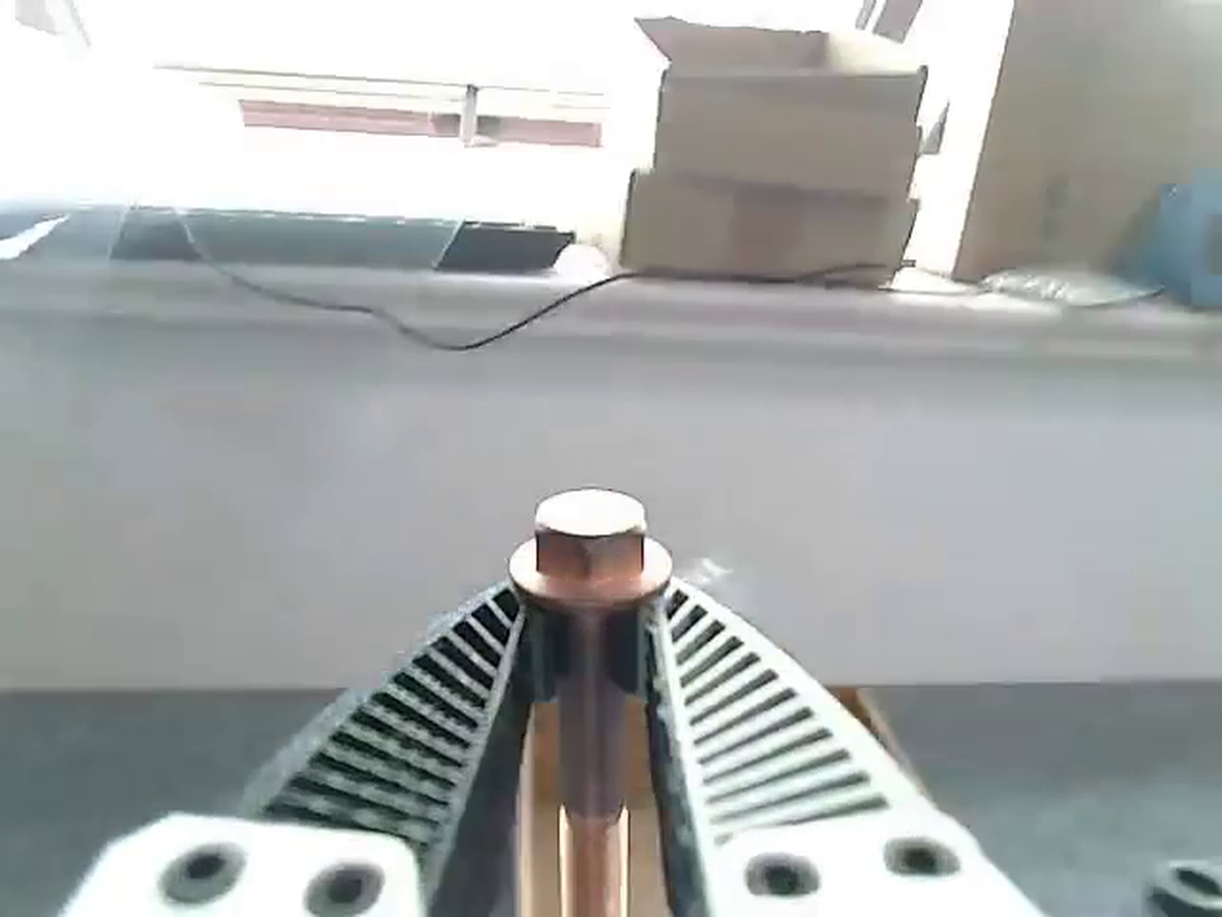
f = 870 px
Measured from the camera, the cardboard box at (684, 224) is 423 mm away.
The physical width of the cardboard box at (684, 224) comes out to 43 mm.
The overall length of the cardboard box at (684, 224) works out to 144 mm.
